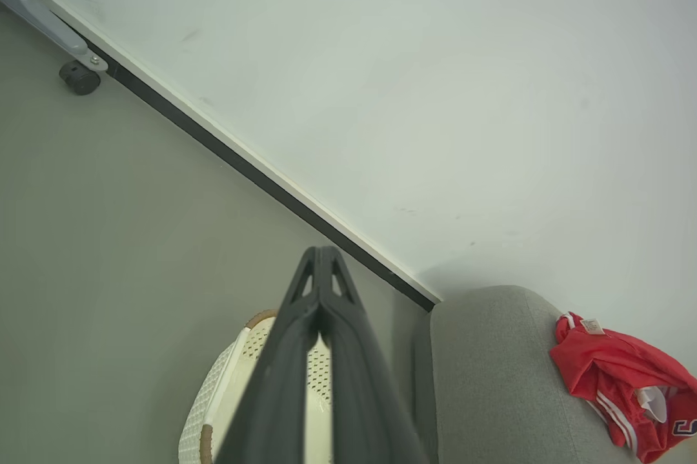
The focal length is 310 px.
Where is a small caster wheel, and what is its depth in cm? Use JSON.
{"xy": [82, 79], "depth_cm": 54.9}
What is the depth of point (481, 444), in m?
0.516
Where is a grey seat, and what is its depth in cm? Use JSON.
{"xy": [498, 413], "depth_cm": 52.5}
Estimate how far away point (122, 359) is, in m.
0.431
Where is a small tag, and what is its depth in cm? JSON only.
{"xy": [590, 323], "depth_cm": 51.4}
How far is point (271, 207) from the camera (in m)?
0.776
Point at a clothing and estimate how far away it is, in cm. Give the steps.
Position in the image: (653, 403)
Edges: (597, 410), (654, 347)
Size in pixels = sqrt((654 - 597)^2 + (410 - 347)^2) = 85 px
Actual size ≈ 13.3 cm
Distance = focal length * actual size / size in pixels = 310 * 13.3 / 85 = 48.5 cm
